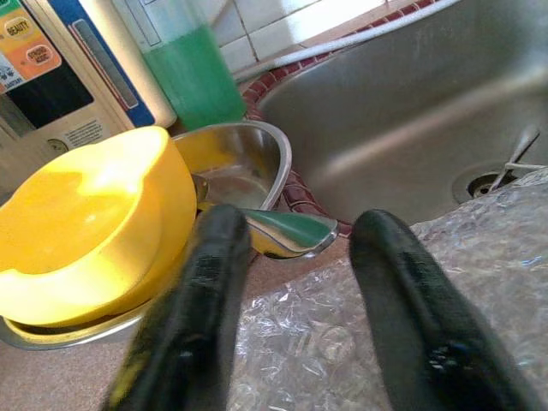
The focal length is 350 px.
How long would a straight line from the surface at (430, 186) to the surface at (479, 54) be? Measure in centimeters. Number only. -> 19.1
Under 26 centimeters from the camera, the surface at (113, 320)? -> Yep.
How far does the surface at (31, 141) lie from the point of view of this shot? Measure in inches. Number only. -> 10.6
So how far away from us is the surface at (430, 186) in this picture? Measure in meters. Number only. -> 0.381
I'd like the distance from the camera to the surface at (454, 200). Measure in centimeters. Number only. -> 35.4
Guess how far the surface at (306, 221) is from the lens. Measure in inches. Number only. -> 4.3
